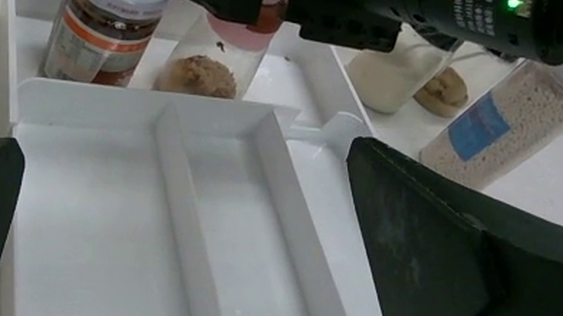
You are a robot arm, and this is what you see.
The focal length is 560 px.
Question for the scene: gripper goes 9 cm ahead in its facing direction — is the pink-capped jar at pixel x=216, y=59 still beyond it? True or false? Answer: true
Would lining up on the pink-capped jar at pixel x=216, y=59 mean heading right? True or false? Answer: true
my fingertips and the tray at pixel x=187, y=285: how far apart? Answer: 19.4 cm
